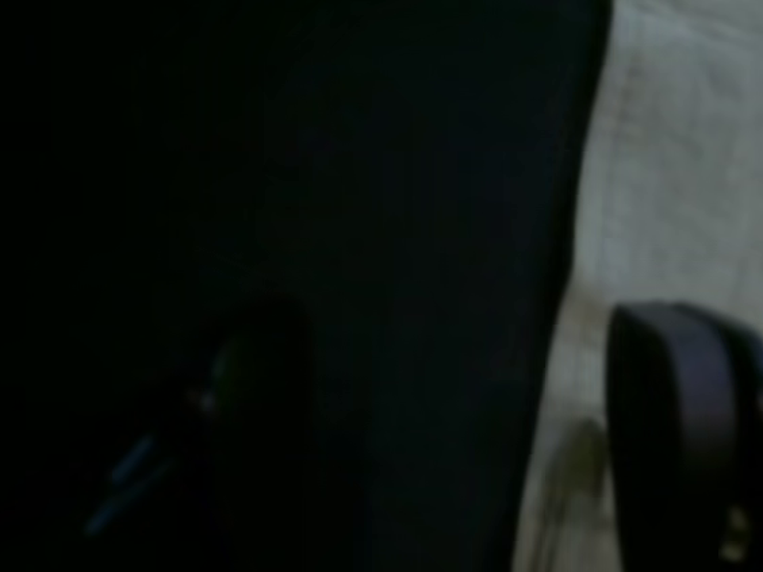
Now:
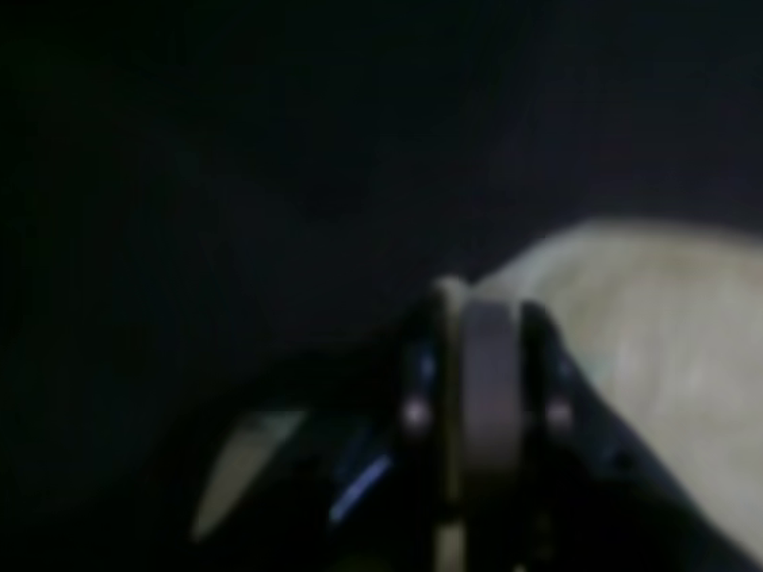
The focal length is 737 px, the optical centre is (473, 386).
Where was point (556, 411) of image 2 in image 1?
on the gripper
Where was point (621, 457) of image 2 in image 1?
on the gripper
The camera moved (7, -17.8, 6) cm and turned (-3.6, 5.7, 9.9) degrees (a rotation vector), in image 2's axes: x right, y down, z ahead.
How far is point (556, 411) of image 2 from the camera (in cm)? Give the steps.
In image 1: it moves with the camera, so can't triangulate
Depth ~ 9.1 cm
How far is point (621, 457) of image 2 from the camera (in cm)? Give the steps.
In image 1: it moves with the camera, so can't triangulate
Depth ~ 8.4 cm
